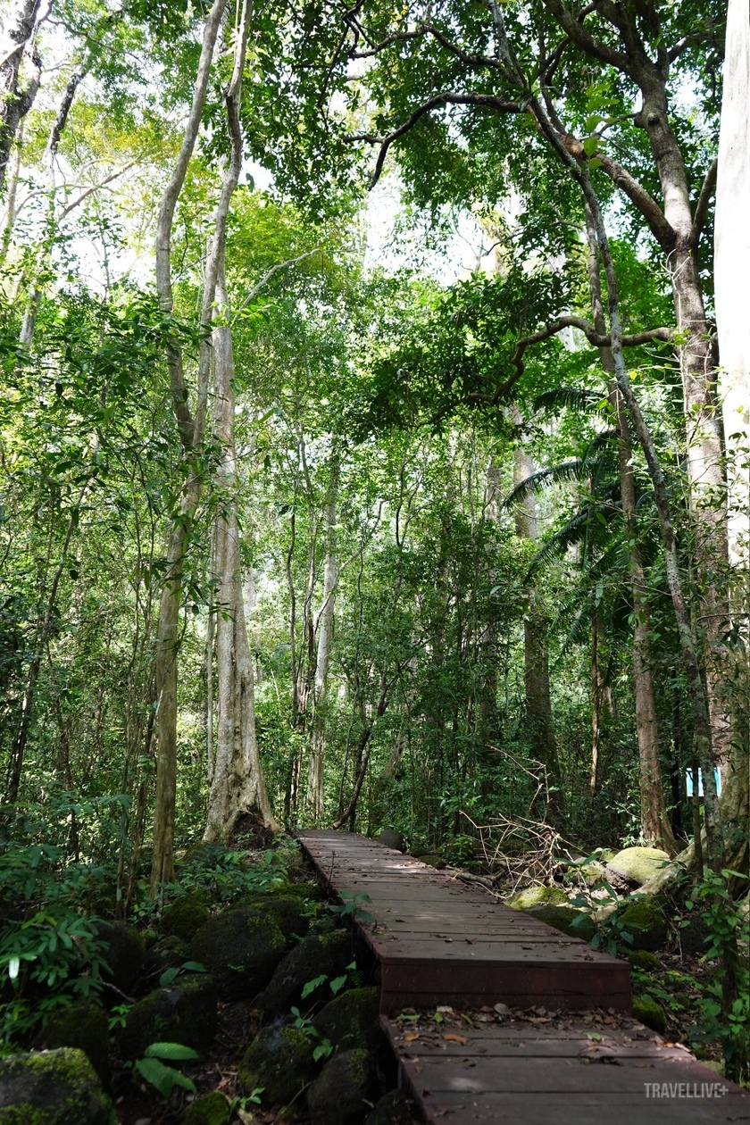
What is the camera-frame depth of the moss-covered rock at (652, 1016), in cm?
418.4
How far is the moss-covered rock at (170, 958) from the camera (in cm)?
480.5
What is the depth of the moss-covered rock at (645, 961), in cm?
555.1
